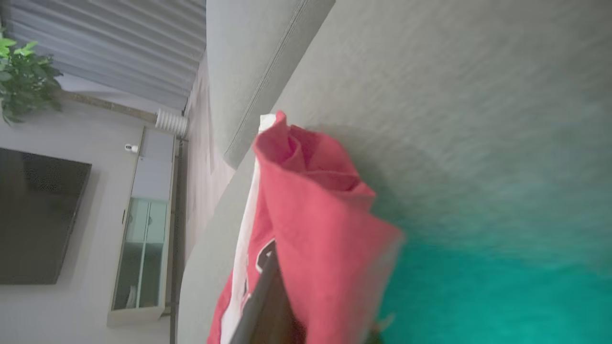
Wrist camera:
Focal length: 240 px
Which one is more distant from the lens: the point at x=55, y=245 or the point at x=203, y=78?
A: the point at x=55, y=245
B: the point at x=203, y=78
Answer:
B: the point at x=203, y=78
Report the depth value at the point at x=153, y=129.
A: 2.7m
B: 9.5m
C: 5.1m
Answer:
A: 2.7m
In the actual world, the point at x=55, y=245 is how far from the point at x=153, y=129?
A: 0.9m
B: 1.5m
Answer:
B: 1.5m
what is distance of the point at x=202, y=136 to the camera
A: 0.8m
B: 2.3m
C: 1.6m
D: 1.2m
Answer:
B: 2.3m
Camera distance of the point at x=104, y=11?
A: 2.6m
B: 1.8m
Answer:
A: 2.6m
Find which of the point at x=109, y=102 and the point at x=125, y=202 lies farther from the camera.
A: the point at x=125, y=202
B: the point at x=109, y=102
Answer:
B: the point at x=109, y=102
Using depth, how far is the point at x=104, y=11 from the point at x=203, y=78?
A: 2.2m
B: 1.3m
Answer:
B: 1.3m
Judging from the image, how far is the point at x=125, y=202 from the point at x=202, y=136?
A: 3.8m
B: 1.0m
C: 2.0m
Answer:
B: 1.0m
